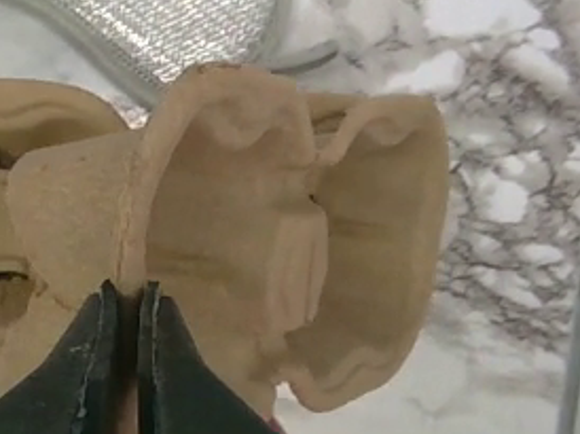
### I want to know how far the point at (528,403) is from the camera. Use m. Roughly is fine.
approximately 0.44 metres

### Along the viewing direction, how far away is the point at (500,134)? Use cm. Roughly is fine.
approximately 42 centimetres

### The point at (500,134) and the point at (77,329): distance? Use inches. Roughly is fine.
approximately 13 inches

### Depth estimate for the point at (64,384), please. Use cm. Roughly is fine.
approximately 10 centimetres

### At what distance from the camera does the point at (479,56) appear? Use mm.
approximately 415 millimetres

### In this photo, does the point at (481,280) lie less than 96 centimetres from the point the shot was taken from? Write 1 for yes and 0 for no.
1

